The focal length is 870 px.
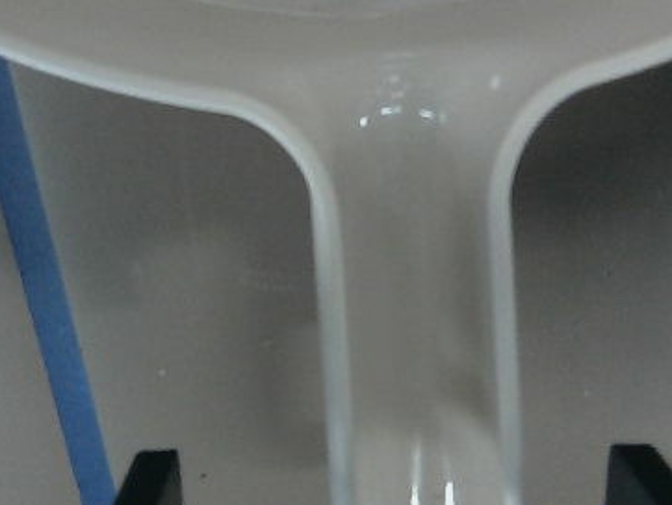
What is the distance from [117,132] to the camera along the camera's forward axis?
0.196 metres

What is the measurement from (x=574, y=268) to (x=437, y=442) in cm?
6.2

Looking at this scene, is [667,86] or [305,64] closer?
[305,64]

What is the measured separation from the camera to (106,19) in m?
0.152

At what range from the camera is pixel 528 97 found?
0.137m

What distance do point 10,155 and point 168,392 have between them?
0.229ft

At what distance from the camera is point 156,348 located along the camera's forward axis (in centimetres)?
21.5

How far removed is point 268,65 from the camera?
0.144 metres

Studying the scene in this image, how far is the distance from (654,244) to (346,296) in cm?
9.4

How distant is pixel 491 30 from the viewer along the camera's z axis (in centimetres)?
15.4

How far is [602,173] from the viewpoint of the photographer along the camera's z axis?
0.201m

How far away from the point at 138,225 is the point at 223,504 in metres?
0.081

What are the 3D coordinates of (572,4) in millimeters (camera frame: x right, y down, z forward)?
(43, -45, 159)

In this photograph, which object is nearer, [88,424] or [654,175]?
[654,175]

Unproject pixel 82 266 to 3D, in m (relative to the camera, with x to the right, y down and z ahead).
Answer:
(-0.061, 0.003, 0.208)

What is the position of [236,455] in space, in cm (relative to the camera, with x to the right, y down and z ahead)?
(-2.6, 5.3, 22.7)

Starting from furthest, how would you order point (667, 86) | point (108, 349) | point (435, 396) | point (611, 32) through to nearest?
1. point (108, 349)
2. point (667, 86)
3. point (435, 396)
4. point (611, 32)

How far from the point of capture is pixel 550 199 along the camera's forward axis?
203 millimetres

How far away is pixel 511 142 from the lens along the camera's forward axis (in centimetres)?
14.1

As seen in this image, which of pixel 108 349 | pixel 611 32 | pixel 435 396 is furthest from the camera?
pixel 108 349

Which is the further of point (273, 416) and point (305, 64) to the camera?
point (273, 416)

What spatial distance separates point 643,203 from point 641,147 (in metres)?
0.013
